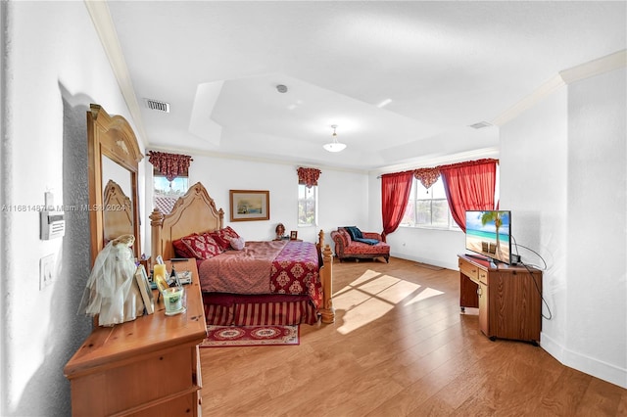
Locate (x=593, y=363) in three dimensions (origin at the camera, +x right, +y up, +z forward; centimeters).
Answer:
(219, -121, 196)

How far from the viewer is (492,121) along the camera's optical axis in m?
3.01

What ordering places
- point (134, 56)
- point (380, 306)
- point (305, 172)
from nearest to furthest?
1. point (134, 56)
2. point (380, 306)
3. point (305, 172)

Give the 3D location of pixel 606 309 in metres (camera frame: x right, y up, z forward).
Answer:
(2.25, -0.78, 1.92)

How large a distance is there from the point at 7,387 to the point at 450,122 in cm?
388

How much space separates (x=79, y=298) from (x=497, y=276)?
3130mm

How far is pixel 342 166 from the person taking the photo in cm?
632

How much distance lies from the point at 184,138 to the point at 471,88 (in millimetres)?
3761

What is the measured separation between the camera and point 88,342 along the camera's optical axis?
3.24 ft

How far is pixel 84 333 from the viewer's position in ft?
3.99

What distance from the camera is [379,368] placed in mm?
2014

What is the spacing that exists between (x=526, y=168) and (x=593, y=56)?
100 cm

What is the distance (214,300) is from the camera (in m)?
2.79

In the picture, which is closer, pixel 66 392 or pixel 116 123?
pixel 66 392

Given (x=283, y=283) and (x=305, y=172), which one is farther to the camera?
(x=305, y=172)

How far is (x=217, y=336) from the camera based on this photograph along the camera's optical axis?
252 centimetres

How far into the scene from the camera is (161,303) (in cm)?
138

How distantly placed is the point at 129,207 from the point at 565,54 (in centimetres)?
330

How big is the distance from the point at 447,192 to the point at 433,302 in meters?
2.59

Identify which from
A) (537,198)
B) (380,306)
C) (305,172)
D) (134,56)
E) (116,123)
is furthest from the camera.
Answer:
(305,172)

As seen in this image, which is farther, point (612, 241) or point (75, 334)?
point (612, 241)

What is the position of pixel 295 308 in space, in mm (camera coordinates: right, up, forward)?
(-202, -1120, 2791)

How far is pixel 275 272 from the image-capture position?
2785 millimetres
